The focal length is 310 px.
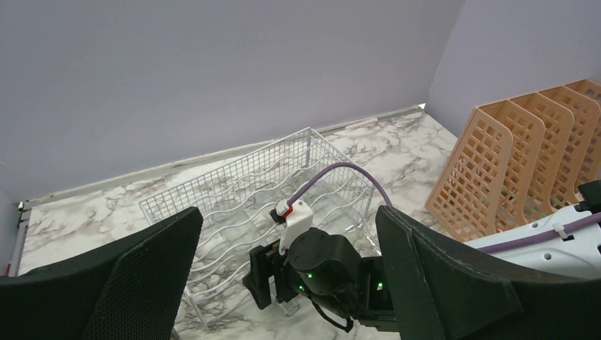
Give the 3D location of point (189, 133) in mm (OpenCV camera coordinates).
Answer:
(-282, -100, 759)

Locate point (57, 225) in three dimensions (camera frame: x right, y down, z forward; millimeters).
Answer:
(-518, 109, 639)

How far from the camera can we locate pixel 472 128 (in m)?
0.55

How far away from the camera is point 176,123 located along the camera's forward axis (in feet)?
2.38

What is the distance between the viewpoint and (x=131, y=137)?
701 mm

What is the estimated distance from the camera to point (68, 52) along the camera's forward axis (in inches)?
21.40

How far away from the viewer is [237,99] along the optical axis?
2.461 feet

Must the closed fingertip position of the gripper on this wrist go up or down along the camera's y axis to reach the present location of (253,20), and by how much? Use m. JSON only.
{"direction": "up", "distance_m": 0.339}

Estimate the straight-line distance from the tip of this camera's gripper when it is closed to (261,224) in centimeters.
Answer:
53.2

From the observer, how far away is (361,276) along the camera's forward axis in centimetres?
36.9

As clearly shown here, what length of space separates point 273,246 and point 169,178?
42.5 cm

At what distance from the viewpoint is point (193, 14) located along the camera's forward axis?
0.59 meters

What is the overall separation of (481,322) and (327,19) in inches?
29.60

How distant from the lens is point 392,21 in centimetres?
78.6

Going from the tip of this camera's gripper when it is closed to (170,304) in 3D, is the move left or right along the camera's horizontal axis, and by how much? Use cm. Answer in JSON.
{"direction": "left", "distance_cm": 4.2}

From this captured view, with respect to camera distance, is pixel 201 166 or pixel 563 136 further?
pixel 201 166

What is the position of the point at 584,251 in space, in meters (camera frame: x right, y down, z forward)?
(0.230, 0.064, 0.249)

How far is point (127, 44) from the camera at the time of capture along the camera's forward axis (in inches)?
22.62

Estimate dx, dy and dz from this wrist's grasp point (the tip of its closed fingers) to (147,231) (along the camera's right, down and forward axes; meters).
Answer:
(-0.046, 0.001, -0.044)

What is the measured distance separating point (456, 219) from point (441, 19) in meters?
0.57

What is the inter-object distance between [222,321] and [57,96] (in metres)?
0.53

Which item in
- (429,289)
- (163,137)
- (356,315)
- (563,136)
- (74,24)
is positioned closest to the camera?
(429,289)

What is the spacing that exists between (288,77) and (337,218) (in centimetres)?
36.9

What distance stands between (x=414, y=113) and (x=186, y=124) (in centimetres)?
70.6

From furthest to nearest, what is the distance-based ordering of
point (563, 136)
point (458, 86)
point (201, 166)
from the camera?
point (458, 86) > point (201, 166) > point (563, 136)

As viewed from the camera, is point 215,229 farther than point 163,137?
No

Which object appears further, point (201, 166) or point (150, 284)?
point (201, 166)
